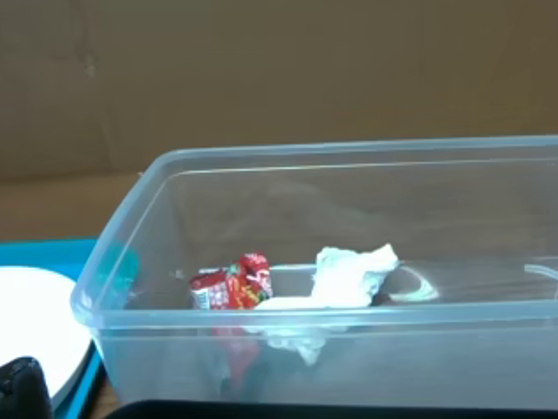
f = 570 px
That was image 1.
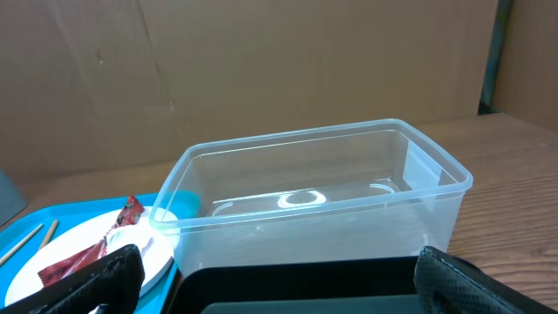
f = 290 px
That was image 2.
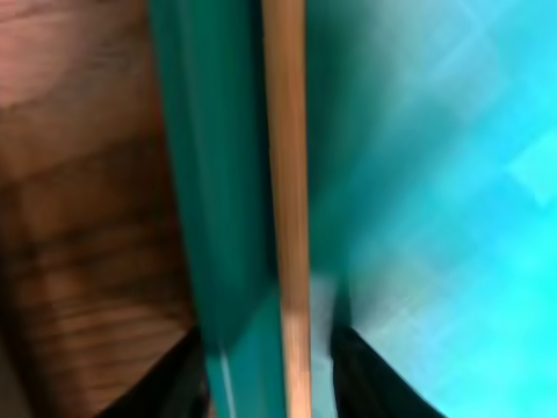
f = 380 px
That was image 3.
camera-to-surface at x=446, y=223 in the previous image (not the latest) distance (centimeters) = 25.9
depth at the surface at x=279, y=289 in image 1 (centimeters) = 40.5
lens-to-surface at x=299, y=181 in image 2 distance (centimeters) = 42.4
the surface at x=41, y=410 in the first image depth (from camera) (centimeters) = 9.9
